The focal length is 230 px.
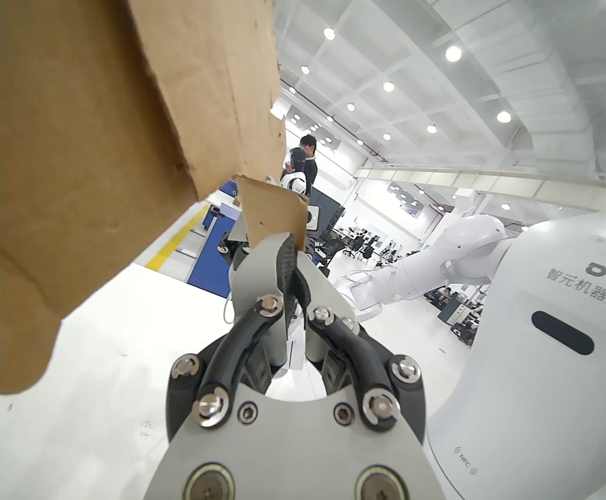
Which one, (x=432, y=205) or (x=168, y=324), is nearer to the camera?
(x=168, y=324)

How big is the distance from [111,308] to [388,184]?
704.7 centimetres

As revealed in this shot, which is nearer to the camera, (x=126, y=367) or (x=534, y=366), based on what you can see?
(x=534, y=366)

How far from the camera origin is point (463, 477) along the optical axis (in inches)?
10.90

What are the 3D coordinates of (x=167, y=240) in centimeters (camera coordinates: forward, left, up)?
(235.1, 133.1, 15.8)

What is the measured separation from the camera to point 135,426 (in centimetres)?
30.1

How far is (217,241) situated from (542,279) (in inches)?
44.68

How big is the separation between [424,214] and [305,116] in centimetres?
452.3

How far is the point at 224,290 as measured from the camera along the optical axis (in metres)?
1.24

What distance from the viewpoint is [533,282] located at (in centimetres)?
27.5

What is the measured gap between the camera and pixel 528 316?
27.2 cm

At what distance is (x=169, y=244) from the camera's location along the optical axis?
2.31m

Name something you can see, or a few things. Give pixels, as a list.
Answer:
- carton (95,142)

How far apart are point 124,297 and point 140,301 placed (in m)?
0.03

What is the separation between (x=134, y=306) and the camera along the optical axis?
1.609 feet

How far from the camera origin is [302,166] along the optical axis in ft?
7.95

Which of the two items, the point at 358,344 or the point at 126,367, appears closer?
the point at 358,344

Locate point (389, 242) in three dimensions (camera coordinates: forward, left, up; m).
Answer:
(6.576, -2.759, 0.396)
